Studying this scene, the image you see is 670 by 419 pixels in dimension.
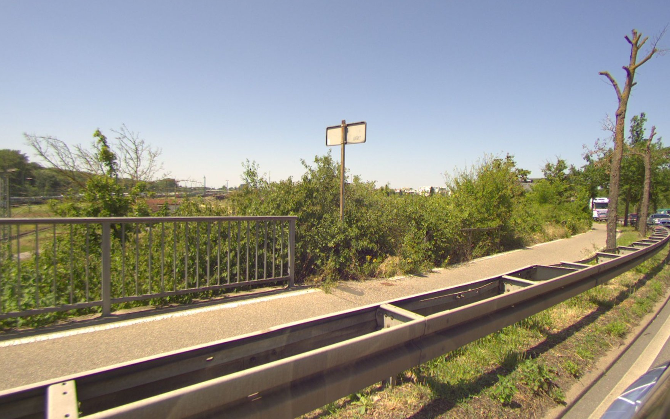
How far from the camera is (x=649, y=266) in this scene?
8.51 meters

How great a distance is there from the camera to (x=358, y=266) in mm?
6801

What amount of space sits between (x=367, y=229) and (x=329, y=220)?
1.13 meters

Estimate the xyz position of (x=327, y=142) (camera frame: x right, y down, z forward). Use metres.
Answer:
(-0.14, -1.18, 7.00)

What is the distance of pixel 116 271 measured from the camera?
4412 millimetres

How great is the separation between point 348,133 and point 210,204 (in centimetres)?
260

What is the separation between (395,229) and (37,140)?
778 cm

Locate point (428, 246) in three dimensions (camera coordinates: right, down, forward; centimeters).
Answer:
(183, 70, 752)

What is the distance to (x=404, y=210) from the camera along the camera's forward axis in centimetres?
794

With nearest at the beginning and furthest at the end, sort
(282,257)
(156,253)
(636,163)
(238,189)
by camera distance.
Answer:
(156,253), (282,257), (238,189), (636,163)

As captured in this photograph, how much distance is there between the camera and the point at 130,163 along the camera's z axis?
10607 millimetres

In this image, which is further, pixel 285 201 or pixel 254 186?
pixel 254 186

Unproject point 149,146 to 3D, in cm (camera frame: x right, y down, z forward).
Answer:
(-538, -176, 1090)

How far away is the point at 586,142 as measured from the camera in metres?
20.1

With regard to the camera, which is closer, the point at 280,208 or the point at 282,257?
the point at 282,257

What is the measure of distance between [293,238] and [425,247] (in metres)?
3.32

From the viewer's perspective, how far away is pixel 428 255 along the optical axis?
832cm

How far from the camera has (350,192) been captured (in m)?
8.21

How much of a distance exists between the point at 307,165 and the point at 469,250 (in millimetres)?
4913

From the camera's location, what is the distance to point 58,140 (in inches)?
321

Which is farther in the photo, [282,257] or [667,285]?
[667,285]

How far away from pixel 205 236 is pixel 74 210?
216 inches

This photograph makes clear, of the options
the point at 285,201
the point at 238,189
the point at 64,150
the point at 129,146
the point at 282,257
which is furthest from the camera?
the point at 129,146
